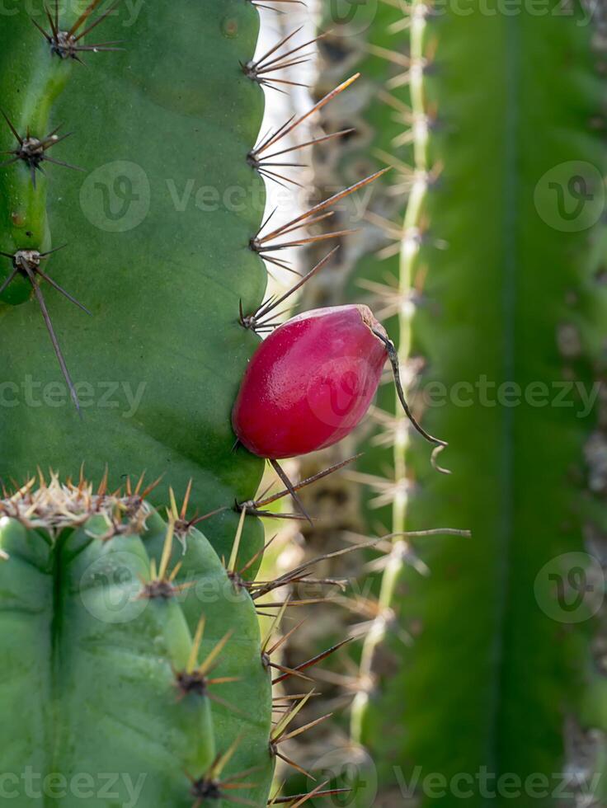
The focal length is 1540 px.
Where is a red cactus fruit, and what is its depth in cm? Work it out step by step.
Pixel: (314, 382)
Endpoints: (240, 440), (383, 328)
Span in the image = √((383 − 240)² + (440 − 328)²) = 182 px
Physical span ≈ 4.9 cm
Distance = focal length × physical span ÷ span in the image = 1540 × 4.9 ÷ 182 = 41.5 cm
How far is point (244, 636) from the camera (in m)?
0.371
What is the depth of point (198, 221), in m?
0.426
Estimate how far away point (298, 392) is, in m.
0.415
